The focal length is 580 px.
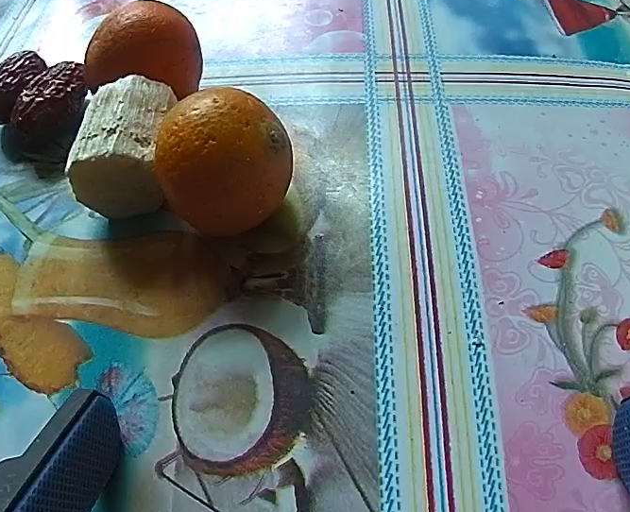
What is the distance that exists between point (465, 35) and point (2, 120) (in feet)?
0.504

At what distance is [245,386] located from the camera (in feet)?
0.395

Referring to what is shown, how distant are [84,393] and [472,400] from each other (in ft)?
0.257

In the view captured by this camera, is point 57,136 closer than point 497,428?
No

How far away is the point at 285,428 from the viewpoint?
11.5cm

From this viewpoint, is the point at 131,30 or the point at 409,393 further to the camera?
the point at 131,30

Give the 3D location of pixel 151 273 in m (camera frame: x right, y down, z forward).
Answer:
(-0.040, 0.004, 0.138)

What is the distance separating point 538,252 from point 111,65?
12.2 cm

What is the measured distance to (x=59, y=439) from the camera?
9.3 cm

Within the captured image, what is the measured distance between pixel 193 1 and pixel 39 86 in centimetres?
7.2

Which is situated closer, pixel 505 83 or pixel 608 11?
pixel 505 83

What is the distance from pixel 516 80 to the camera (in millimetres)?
167

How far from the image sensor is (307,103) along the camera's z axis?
165 millimetres

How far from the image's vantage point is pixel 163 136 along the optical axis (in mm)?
125

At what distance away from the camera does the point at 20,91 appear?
16.2cm

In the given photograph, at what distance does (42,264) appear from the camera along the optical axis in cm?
14.1

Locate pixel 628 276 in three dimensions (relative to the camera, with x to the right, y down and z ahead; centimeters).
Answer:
(7.6, 0.5, 12.7)
